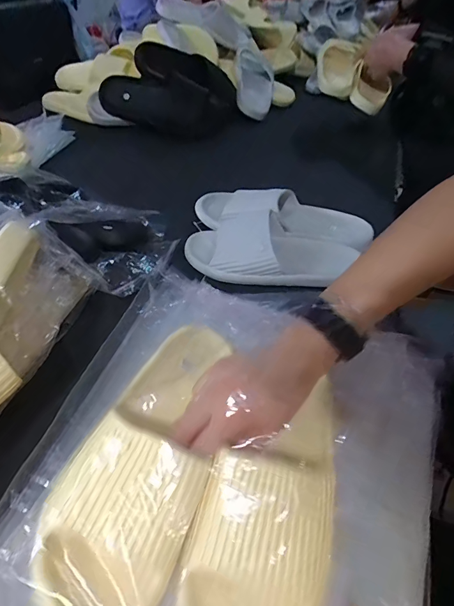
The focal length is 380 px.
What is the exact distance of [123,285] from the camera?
1.582 feet

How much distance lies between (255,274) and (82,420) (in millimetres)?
299

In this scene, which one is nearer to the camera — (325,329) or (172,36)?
(325,329)

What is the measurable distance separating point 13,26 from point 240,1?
1517 mm

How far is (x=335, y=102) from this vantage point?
93.1 centimetres

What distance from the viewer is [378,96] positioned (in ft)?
3.177

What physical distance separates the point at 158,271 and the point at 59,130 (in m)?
0.590

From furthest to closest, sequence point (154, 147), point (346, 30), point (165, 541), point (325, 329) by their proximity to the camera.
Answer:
point (346, 30) → point (154, 147) → point (325, 329) → point (165, 541)

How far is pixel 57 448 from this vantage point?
0.312 metres

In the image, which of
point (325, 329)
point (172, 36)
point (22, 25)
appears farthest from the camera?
point (22, 25)

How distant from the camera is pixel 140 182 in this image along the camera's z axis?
3.192 ft

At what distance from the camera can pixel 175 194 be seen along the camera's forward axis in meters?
1.036

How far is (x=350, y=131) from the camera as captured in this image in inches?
39.08

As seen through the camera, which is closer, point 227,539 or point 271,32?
point 227,539

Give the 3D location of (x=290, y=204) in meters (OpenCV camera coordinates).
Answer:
(0.114, -0.177, 0.678)

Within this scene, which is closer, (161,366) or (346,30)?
(161,366)

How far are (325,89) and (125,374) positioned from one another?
858 mm

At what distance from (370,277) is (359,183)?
0.873m

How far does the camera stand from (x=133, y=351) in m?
0.387

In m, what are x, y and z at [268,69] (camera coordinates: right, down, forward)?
(0.121, -0.680, 1.104)

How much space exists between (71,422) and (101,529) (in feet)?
0.336

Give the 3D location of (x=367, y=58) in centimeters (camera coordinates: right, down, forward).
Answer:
(33.5, -58.4, 90.7)

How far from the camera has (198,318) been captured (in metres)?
0.419
